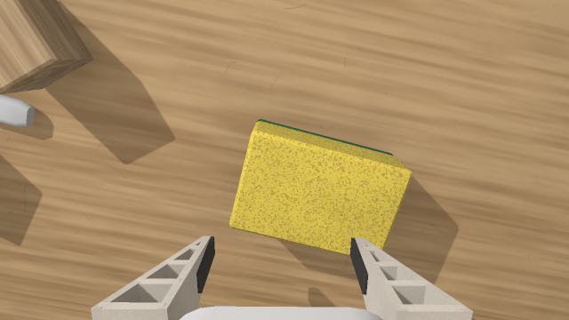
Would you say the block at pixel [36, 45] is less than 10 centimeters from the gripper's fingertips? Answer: nope
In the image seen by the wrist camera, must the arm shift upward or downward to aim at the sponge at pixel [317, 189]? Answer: up
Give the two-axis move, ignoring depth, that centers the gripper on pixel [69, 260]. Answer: 14.8 centimeters left; 4.0 centimeters down
